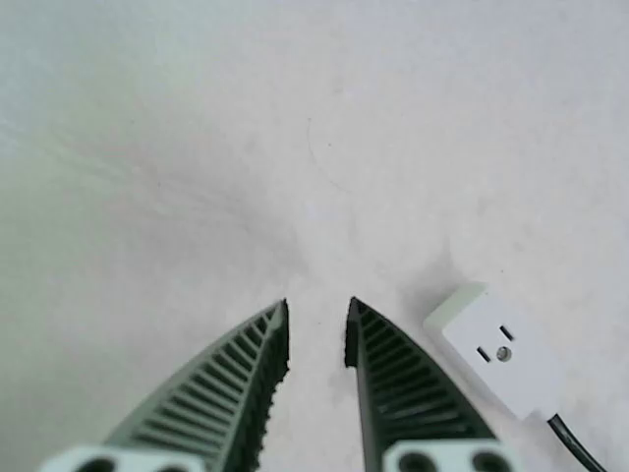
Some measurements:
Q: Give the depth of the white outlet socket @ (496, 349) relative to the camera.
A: Approx. 15 cm
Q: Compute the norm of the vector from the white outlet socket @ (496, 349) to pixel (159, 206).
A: Approx. 13 cm
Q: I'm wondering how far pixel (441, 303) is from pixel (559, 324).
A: Approx. 5 cm
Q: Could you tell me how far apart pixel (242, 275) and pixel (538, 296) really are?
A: Approx. 11 cm
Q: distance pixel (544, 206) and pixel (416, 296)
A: Approx. 6 cm
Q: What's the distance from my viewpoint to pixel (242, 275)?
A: Approx. 17 cm
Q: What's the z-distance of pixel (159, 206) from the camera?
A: Approx. 17 cm
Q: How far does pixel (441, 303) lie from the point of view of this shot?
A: Approx. 17 cm
